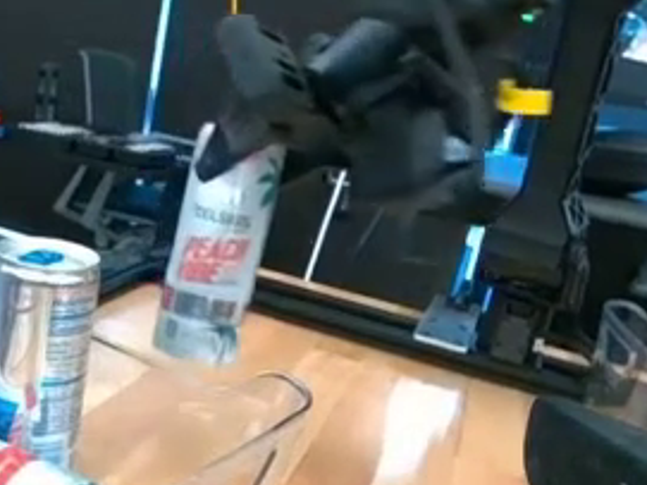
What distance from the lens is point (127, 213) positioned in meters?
3.017

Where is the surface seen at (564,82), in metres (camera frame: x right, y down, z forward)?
(0.184, -0.125, 0.670)

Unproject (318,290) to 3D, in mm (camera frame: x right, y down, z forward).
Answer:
(-9, 55, 887)

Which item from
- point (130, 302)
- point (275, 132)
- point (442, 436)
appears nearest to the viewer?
point (275, 132)

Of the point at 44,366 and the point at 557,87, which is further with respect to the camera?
the point at 557,87

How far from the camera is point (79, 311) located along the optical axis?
359 mm

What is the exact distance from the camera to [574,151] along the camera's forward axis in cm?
68.3

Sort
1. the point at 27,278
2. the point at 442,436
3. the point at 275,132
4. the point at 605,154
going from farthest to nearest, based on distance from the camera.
the point at 605,154 > the point at 442,436 > the point at 275,132 > the point at 27,278

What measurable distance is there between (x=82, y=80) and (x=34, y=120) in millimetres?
260

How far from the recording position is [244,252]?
48.5cm

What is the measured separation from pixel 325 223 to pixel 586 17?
578 mm

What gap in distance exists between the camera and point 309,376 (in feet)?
2.183

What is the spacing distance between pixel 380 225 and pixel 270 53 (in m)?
0.775

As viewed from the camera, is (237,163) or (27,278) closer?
(27,278)

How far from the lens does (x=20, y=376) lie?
355 mm

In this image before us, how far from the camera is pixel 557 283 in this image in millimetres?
721

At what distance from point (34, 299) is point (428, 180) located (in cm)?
21.6

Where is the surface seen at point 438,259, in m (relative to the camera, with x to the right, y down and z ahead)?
(0.155, 0.026, 1.151)

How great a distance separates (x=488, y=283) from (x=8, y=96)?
2409mm

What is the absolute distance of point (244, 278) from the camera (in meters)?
0.490

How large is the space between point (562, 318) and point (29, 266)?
564 mm

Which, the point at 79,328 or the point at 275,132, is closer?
the point at 79,328

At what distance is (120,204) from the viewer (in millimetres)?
3004
